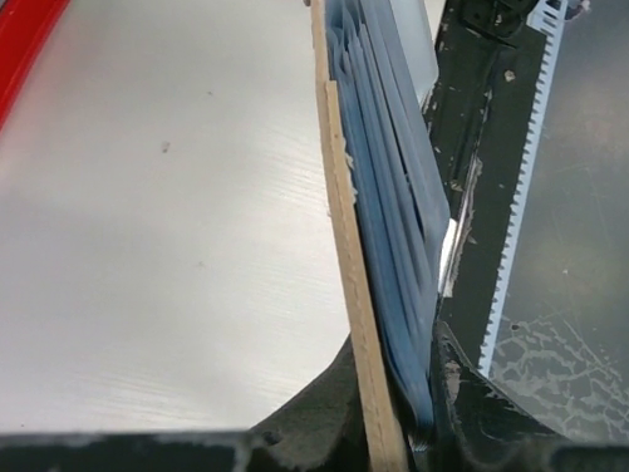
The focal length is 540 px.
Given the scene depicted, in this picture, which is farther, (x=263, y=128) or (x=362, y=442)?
(x=263, y=128)

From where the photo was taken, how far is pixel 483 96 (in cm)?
51.0

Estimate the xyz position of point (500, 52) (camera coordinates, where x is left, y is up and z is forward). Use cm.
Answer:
(-18.2, 18.1, 51.8)

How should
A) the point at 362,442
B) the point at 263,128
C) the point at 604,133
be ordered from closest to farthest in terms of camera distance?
the point at 362,442 < the point at 263,128 < the point at 604,133

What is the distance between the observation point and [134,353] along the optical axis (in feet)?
1.385

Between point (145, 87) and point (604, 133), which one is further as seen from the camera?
point (604, 133)

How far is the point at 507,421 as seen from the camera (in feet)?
0.246

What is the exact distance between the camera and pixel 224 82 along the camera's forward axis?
0.454 metres

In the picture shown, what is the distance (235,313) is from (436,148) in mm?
229

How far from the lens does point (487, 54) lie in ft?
1.688

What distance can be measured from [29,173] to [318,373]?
255 millimetres

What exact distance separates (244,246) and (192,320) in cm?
6.9

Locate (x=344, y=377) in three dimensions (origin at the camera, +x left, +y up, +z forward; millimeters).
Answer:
(-6, -26, 100)

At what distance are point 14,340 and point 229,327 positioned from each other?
141 mm

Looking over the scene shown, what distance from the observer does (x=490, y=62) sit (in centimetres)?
51.4

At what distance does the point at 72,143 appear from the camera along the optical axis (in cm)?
42.4

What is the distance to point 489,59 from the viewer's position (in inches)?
20.23
